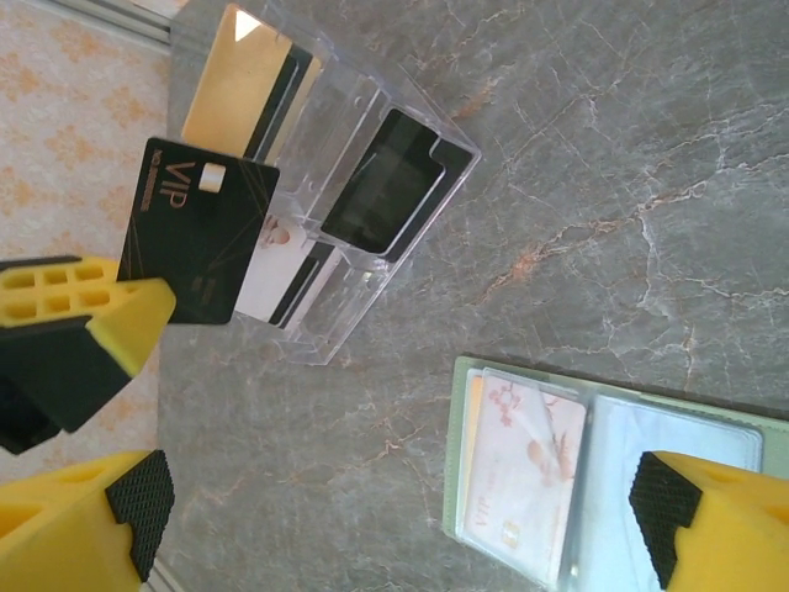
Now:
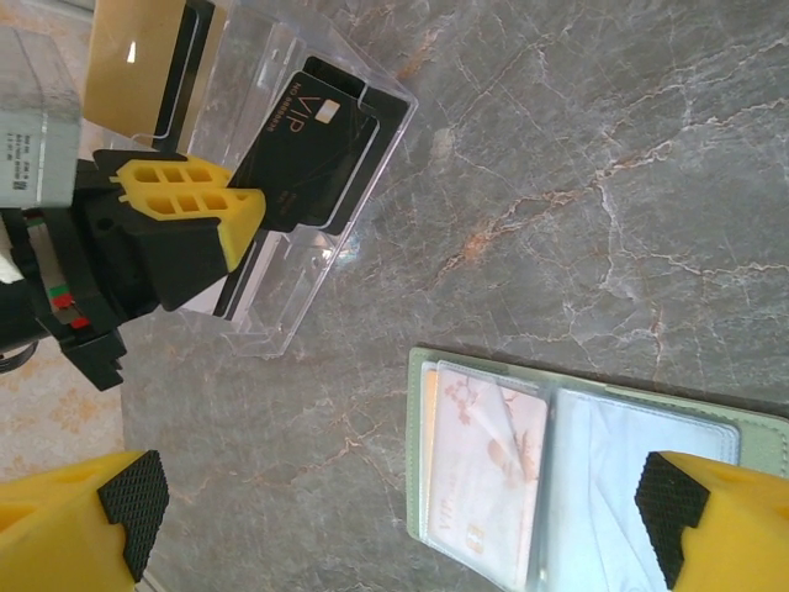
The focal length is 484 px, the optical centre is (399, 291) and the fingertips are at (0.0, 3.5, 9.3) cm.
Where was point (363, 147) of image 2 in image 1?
[428, 187]
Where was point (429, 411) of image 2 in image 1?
[472, 414]
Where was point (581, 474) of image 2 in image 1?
[615, 473]
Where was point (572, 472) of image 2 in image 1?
[606, 472]
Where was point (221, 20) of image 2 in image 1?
[316, 68]
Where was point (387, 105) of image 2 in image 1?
[455, 155]
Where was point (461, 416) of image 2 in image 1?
[503, 418]
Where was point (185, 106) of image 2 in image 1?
[273, 137]
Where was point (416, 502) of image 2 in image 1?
[453, 501]
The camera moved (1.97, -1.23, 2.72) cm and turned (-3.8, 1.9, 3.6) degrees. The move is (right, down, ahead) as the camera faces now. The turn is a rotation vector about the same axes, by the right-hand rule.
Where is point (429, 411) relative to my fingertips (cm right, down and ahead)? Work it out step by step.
Match in image 1: (472, 414)
Lens distortion: small
Without the rotation = (472, 414) rotated by (3.8, -1.9, -3.6) degrees = (461, 376)
Shift in y = 376 - 411 = -35 px
Pixels from centre = 376 - 291 = 85 px
Depth = (focal length * move down - pixels from centre * move ahead) / shift = (484 * (-1.23) - 85 * 2.72) / (-35) = (-595.32 - 231.2) / (-35) = -826.52 / (-35) = 23.6 cm
Right of the camera = (x - centre x) * depth / focal length = (429 - 399) * 23.6 / 484 = 1.5 cm
Down from the camera = (y - centre y) * depth / focal length = (411 - 291) * 23.6 / 484 = 5.9 cm
Offset = (right, down, depth) - fingertips = (1.5, 5.9, 23.6) - (0.0, 3.5, 9.3) = (1.5, 2.4, 14.3) cm
Is that point where the fingertips would close? no
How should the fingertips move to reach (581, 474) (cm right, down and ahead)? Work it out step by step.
Match in image 1: (615, 473)
Lens distortion: small
Without the rotation = (615, 473) rotated by (3.8, -1.9, -3.6) degrees = (601, 422)
Shift in y = 422 - 474 = -52 px
Pixels from centre = 422 - 291 = 131 px
Depth = (focal length * move down - pixels from centre * move ahead) / shift = (484 * (-1.23) - 131 * 2.72) / (-52) = (-595.32 - 356.32) / (-52) = -951.64 / (-52) = 18.3 cm
Right of the camera = (x - centre x) * depth / focal length = (581 - 399) * 18.3 / 484 = 6.9 cm
Down from the camera = (y - centre y) * depth / focal length = (474 - 291) * 18.3 / 484 = 6.9 cm
Offset = (right, down, depth) - fingertips = (6.9, 6.9, 18.3) - (0.0, 3.5, 9.3) = (6.9, 3.4, 9.0) cm
Is that point where the fingertips would close? no
